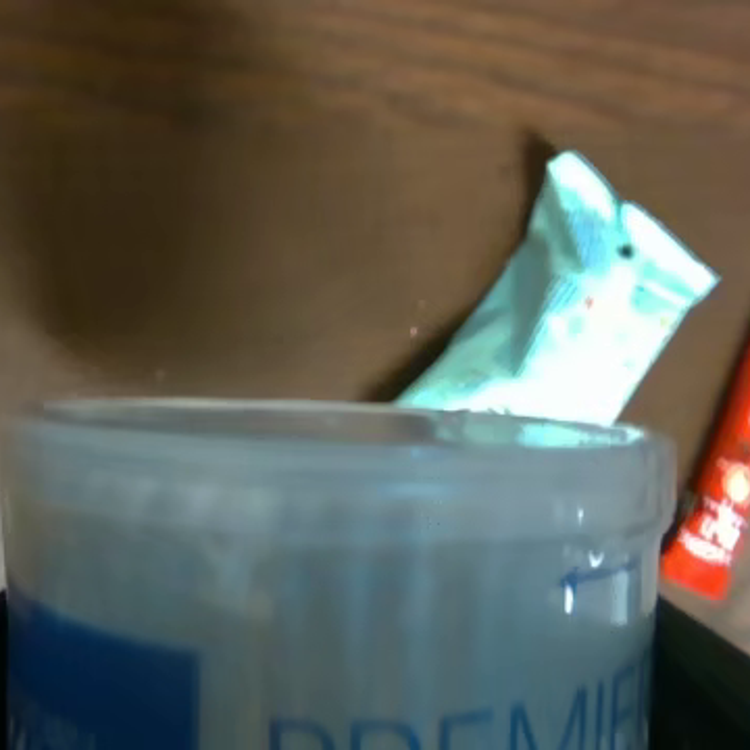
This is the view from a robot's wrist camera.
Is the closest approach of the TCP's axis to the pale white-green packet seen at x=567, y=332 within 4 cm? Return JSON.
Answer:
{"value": false}
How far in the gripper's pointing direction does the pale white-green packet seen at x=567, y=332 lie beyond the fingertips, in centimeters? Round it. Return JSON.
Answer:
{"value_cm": 15}
